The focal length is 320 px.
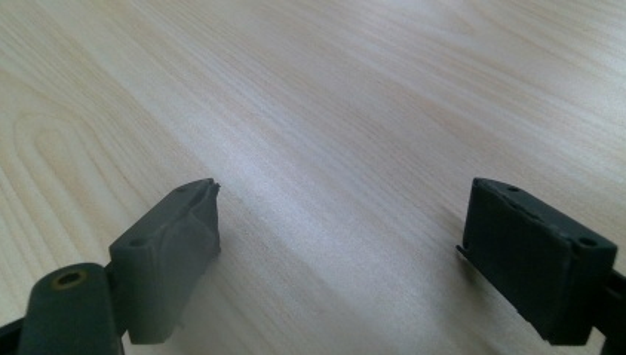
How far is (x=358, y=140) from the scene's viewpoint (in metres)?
0.123

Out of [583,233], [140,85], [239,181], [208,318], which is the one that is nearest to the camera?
[583,233]

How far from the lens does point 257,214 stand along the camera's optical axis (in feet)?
0.355

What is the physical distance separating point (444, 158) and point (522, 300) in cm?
6.0

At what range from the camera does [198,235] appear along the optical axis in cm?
7.8

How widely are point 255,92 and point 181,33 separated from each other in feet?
0.178

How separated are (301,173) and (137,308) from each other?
67 millimetres

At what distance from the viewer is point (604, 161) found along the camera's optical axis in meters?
0.117

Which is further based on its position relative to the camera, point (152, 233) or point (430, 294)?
point (430, 294)

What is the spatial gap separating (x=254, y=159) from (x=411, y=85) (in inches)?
2.87

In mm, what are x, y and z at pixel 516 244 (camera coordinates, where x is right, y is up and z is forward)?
(44, -15, 70)

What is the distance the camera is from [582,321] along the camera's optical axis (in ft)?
0.200

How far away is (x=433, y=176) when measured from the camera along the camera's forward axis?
4.52 inches

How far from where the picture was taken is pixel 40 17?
15.9 cm

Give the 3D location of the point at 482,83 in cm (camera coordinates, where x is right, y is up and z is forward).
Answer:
(7.2, 4.0, 13.6)

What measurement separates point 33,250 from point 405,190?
124 mm

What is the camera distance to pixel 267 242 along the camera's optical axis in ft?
0.340

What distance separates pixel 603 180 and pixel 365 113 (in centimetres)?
8.7

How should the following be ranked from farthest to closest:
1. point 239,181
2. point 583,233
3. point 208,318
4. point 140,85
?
1. point 140,85
2. point 239,181
3. point 208,318
4. point 583,233

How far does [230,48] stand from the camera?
14.8 cm

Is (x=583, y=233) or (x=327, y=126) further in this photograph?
(x=327, y=126)

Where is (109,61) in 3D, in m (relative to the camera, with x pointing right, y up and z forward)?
(-0.092, 0.052, 0.144)
